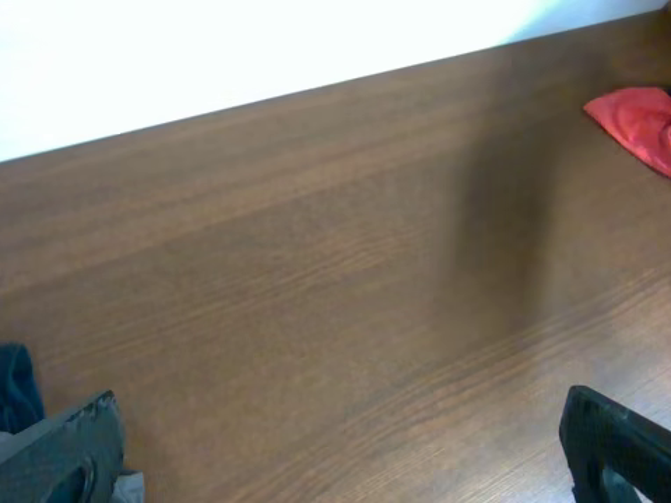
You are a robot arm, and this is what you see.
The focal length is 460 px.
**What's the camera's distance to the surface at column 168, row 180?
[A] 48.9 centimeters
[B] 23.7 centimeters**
[A]

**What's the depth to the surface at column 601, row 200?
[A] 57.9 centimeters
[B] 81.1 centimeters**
[A]

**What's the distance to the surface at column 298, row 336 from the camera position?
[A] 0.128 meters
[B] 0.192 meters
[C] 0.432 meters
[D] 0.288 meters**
[C]

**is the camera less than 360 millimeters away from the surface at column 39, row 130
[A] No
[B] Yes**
[A]

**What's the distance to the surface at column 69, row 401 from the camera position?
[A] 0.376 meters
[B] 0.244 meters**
[A]

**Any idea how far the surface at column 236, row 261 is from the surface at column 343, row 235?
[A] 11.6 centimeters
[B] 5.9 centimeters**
[A]

